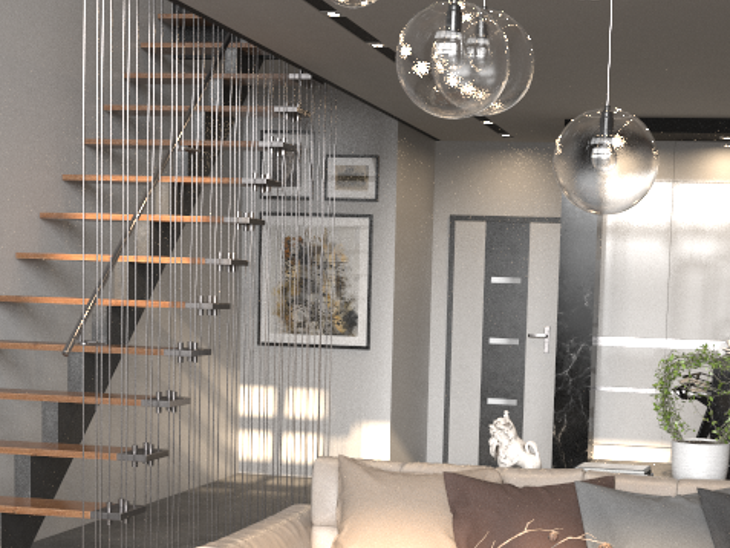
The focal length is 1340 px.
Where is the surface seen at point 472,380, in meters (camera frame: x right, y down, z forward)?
(0.88, 0.87, 10.95)

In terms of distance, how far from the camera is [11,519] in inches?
234

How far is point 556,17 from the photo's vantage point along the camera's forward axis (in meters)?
6.06

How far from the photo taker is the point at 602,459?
9581 millimetres

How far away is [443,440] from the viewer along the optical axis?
1103 cm

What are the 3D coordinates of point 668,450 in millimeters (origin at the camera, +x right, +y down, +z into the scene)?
(2193, 1273, 9487)

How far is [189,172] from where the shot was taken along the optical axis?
25.4 feet

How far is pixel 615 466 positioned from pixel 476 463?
20.0 feet

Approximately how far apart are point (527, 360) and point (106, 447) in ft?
17.2

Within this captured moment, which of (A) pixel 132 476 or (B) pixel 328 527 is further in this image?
(A) pixel 132 476

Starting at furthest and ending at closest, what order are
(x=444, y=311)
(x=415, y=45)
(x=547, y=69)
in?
(x=444, y=311) → (x=547, y=69) → (x=415, y=45)

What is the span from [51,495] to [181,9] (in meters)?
3.89

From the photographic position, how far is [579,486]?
433 centimetres

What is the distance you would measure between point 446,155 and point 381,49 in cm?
400

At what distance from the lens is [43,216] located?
24.4 feet

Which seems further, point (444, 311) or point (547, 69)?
point (444, 311)

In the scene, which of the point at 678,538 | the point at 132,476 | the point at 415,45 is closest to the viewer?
the point at 415,45

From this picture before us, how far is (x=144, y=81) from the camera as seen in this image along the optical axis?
27.8 feet

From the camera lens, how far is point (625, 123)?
2.96 meters

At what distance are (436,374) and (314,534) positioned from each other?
6.40 meters

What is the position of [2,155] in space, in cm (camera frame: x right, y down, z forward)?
(-181, -58, 710)

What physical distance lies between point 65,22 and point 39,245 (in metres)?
1.25

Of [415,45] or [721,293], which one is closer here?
[415,45]
